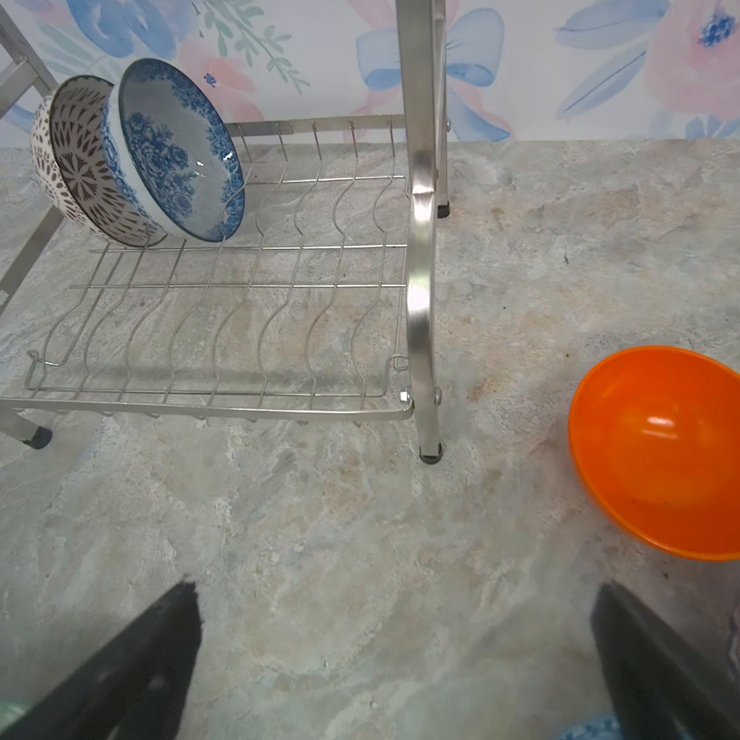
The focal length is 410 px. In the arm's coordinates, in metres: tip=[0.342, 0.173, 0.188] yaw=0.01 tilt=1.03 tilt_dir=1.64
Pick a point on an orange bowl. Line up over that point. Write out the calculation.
Orange bowl: at (681, 448)
Going straight down, the gripper lands at: (433, 636)
Offset right in the picture ≈ 0.156 m
Offset up in the picture ≈ 0.091 m
Picture right, in the arm's axes = (cos(yaw), sin(yaw)) = (cos(0.01), sin(0.01)) = (1.000, 0.010)
Picture up, in the arm's axes = (-sin(yaw), cos(yaw)) = (-0.010, 1.000)
Move = offset right * picture right + offset up * picture up = 0.156 * (1.000, 0.010) + 0.091 * (-0.010, 1.000) = (0.155, 0.093) m
Goal = tip + move = (0.342, 0.173) + (0.155, 0.093) = (0.497, 0.266) m
Distance to move = sqrt(0.155^2 + 0.093^2) = 0.181 m
Lined up before moving (within 0.02 m)? 0.181 >= 0.02, so no
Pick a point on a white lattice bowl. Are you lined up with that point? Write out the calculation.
White lattice bowl: at (79, 153)
Going straight down, the gripper lands at: (433, 636)
Offset right in the picture ≈ -0.240 m
Offset up in the picture ≈ 0.274 m
Picture right, in the arm's axes = (cos(yaw), sin(yaw)) = (cos(0.01), sin(0.01)) = (1.000, 0.010)
Picture up, in the arm's axes = (-sin(yaw), cos(yaw)) = (-0.010, 1.000)
Move = offset right * picture right + offset up * picture up = -0.240 * (1.000, 0.010) + 0.274 * (-0.010, 1.000) = (-0.243, 0.272) m
Goal = tip + move = (0.342, 0.173) + (-0.243, 0.272) = (0.099, 0.445) m
Distance to move = sqrt((-0.243)^2 + 0.272^2) = 0.365 m
Lined up (within 0.02 m)? 0.365 >= 0.02, so no
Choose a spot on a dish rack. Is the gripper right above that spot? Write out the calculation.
Dish rack: at (234, 320)
Going straight down, the gripper lands at: (433, 636)
Offset right in the picture ≈ -0.169 m
Offset up in the picture ≈ 0.225 m
Picture right, in the arm's axes = (cos(yaw), sin(yaw)) = (cos(0.01), sin(0.01)) = (1.000, 0.010)
Picture up, in the arm's axes = (-sin(yaw), cos(yaw)) = (-0.010, 1.000)
Move = offset right * picture right + offset up * picture up = -0.169 * (1.000, 0.010) + 0.225 * (-0.010, 1.000) = (-0.171, 0.223) m
Goal = tip + move = (0.342, 0.173) + (-0.171, 0.223) = (0.171, 0.396) m
Distance to move = sqrt((-0.171)^2 + 0.223^2) = 0.281 m
Lined up (within 0.02 m)? 0.281 >= 0.02, so no
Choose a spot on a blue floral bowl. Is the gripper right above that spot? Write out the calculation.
Blue floral bowl: at (176, 147)
Going straight down, the gripper lands at: (433, 636)
Offset right in the picture ≈ -0.203 m
Offset up in the picture ≈ 0.329 m
Picture right, in the arm's axes = (cos(yaw), sin(yaw)) = (cos(0.01), sin(0.01)) = (1.000, 0.010)
Picture up, in the arm's axes = (-sin(yaw), cos(yaw)) = (-0.010, 1.000)
Move = offset right * picture right + offset up * picture up = -0.203 * (1.000, 0.010) + 0.329 * (-0.010, 1.000) = (-0.206, 0.327) m
Goal = tip + move = (0.342, 0.173) + (-0.206, 0.327) = (0.136, 0.500) m
Distance to move = sqrt((-0.206)^2 + 0.327^2) = 0.386 m
Lined up (within 0.02 m)? 0.386 >= 0.02, so no
